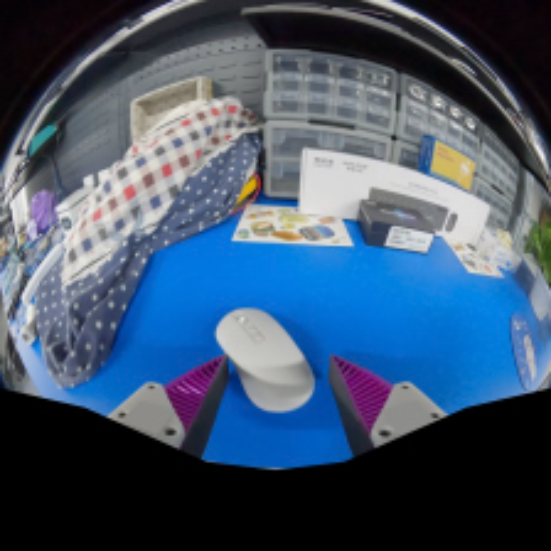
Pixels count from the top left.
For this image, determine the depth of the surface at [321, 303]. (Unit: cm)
26.0 cm
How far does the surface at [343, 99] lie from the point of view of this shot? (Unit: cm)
31.1 cm
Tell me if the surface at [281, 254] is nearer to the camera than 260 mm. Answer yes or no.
No
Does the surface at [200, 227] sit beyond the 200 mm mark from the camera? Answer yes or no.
Yes
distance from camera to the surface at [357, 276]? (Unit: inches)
11.7 in
